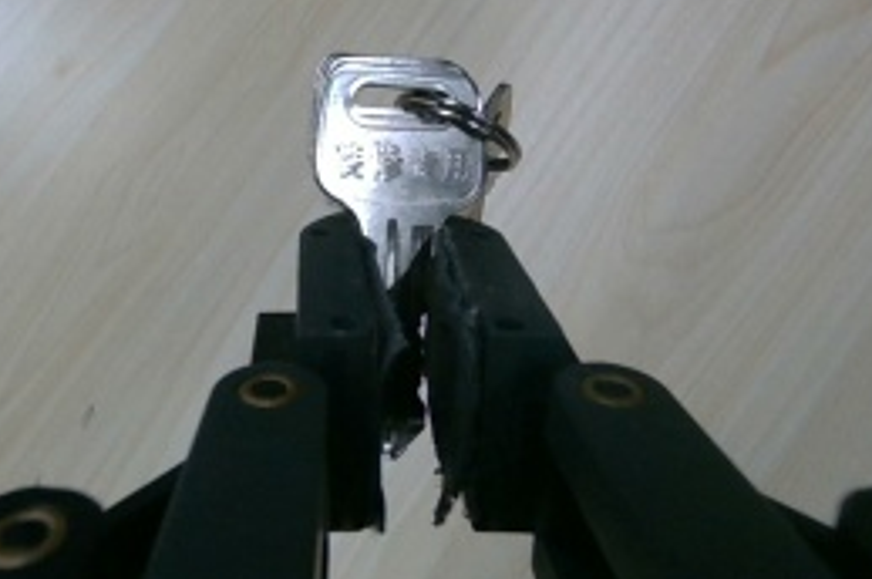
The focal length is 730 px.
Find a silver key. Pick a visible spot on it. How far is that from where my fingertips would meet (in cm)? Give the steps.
Where the fingertips would meet: at (399, 271), depth ≈ 11.4 cm
Silver key: at (398, 163), depth ≈ 11.8 cm
Forward = object depth − fingertip depth = 11.8 − 11.4 = 0.4 cm
Right of the fingertips ≈ 0.0 cm
Down from the fingertips ≈ -1.7 cm
Straight-line distance = √(forward² + right² + down²) = √(0.4² + 0.0² + (-1.7)²) = 1.7 cm
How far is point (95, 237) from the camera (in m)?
0.316
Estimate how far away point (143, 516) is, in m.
0.065
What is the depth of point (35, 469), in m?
0.296
